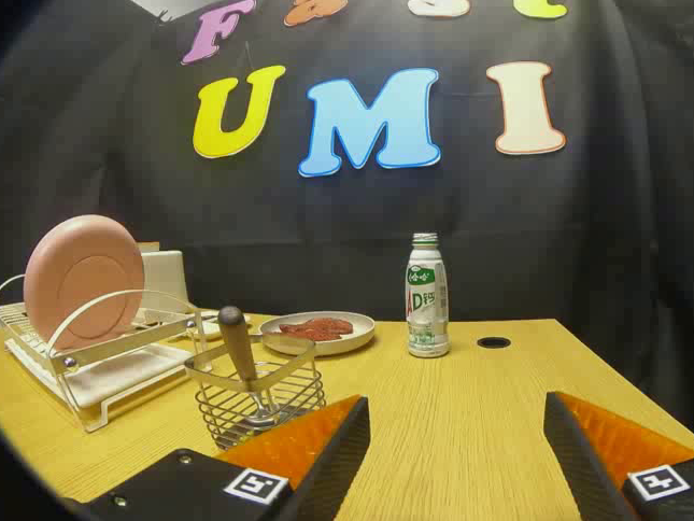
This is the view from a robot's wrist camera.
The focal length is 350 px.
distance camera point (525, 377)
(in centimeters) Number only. 35.0
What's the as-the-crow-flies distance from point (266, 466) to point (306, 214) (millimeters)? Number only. 802
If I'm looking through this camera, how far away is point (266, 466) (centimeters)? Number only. 9.1
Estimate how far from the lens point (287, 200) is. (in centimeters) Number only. 87.8
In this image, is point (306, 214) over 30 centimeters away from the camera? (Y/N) Y
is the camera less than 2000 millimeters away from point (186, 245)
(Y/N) Y
